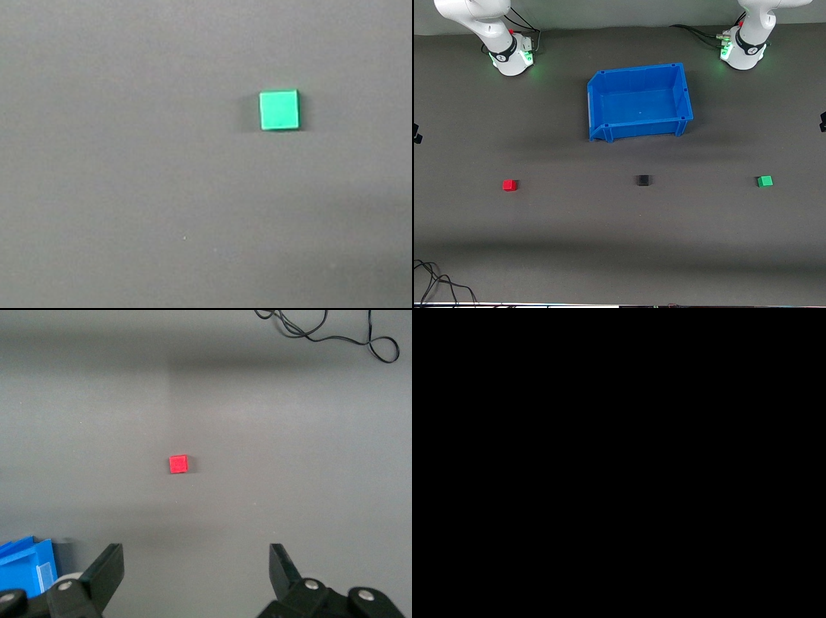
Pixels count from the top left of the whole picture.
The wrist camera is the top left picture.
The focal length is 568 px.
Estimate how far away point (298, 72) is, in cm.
56.8
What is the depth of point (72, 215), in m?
0.595
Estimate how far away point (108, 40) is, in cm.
56.5
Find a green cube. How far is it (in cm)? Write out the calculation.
Pixel: (278, 110)
Edges: (259, 109), (300, 109)
Apparent size = 300 - 259 = 41 px
Physical size ≈ 4.0 cm
Depth = focal length × physical size / apparent size = 568 × 4.0 / 41 = 55.4 cm
